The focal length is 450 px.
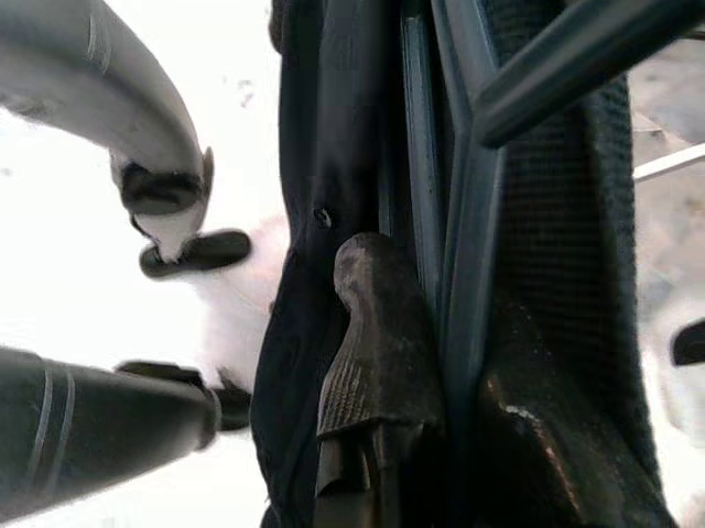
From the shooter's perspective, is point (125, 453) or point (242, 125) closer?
point (125, 453)

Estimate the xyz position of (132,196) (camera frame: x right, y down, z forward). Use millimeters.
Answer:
(-211, -60, 415)

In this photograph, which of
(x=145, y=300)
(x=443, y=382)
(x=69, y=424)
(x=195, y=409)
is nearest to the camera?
(x=443, y=382)

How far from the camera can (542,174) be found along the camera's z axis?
2.71 inches

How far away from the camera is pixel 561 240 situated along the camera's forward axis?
0.069m

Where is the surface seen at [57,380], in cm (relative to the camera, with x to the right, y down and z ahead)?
(-15.9, 6.5, 23.3)

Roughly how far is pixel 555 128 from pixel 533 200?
11 millimetres

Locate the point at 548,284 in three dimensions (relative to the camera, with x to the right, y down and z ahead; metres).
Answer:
(0.031, 0.004, 0.070)

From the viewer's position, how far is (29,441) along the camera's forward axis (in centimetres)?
20.9

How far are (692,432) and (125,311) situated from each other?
38.82 inches

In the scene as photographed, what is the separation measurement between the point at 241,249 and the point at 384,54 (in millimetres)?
665

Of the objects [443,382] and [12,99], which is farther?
[12,99]

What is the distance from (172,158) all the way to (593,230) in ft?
1.300

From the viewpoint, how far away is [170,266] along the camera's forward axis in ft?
2.326

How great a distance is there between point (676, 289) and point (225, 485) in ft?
2.951

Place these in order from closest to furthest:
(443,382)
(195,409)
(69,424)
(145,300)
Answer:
(443,382)
(69,424)
(195,409)
(145,300)

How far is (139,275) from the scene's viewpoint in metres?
0.721

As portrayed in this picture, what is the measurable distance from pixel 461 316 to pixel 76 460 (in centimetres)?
26.1

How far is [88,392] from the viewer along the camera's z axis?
0.817 ft

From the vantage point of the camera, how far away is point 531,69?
2.30 inches

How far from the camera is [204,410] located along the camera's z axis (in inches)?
14.89

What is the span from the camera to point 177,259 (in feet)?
2.311

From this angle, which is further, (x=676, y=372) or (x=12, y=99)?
(x=676, y=372)
